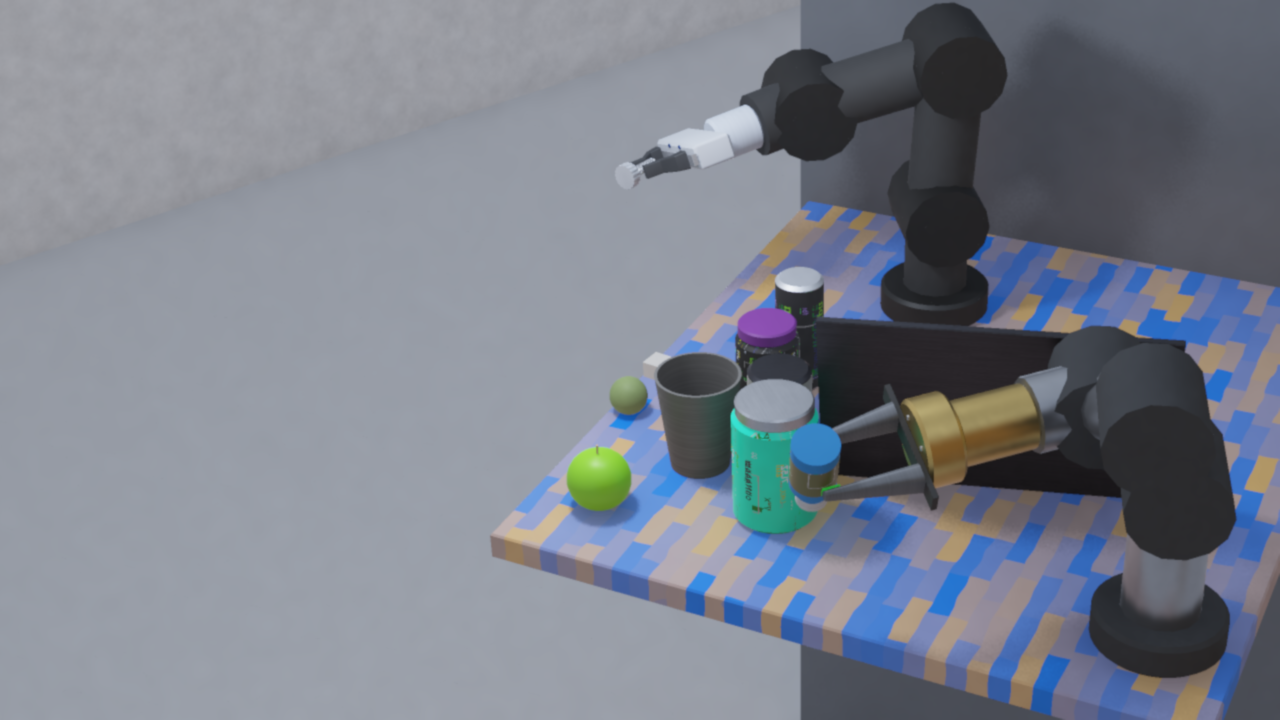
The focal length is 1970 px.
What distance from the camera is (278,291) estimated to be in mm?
4357

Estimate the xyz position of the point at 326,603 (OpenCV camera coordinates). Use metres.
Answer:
(-0.538, 0.418, 3.383)

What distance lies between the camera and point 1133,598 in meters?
1.751

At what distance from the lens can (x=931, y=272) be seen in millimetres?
2270

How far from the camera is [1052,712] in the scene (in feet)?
5.744

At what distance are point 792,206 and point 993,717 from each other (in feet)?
6.427

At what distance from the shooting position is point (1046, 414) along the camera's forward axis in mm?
1755

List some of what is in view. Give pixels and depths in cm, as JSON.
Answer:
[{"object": "bottle", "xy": [813, 464], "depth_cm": 171.3}, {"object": "cup", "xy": [698, 411], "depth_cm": 198.9}]

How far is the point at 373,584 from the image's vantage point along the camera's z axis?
134.80 inches

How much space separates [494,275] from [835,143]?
2.217 metres

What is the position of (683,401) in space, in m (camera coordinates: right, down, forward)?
(0.044, 0.042, 1.985)

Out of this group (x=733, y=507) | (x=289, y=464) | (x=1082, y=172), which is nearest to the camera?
(x=733, y=507)

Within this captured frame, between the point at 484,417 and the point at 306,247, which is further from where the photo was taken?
the point at 306,247

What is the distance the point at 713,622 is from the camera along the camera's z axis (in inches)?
129.72

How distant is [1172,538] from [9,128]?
3.367 meters

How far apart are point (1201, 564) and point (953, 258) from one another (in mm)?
613

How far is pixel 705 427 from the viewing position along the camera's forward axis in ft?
6.572

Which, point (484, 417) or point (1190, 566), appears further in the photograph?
point (484, 417)
